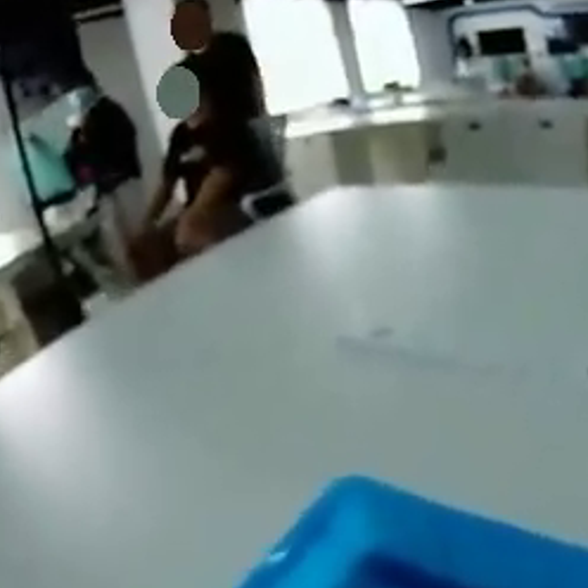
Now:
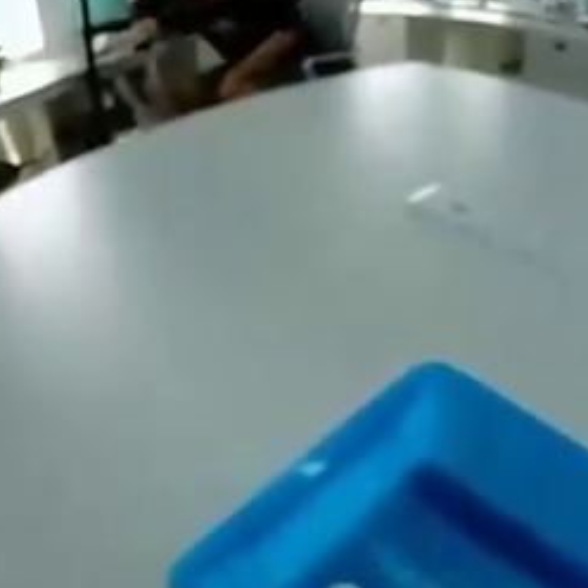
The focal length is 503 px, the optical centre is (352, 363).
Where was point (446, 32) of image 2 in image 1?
[369, 137]
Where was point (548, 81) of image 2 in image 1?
[472, 162]
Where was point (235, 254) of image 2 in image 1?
[204, 412]
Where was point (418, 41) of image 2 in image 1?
[344, 154]
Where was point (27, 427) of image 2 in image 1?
[61, 578]
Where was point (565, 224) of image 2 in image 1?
[477, 317]
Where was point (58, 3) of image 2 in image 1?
[4, 177]
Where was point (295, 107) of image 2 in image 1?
[242, 257]
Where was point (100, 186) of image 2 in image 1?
[77, 364]
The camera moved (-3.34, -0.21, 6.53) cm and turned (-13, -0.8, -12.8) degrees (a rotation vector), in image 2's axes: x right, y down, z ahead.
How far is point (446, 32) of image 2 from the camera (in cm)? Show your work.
In image 1: (369, 137)
Lens distortion: too large to triangulate
Estimated depth ≈ 247.2 cm
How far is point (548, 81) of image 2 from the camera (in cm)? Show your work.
In image 1: (472, 162)
Lens distortion: too large to triangulate
Estimated depth ≈ 197.5 cm
